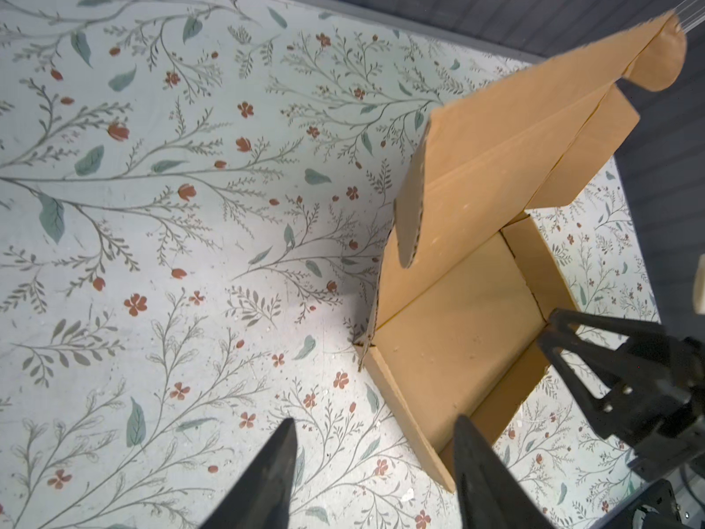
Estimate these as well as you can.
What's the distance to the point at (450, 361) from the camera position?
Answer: around 36 centimeters
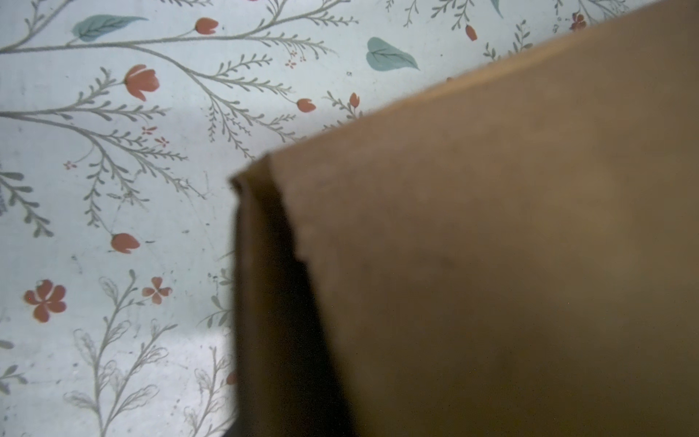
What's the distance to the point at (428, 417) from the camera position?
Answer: around 7 centimeters
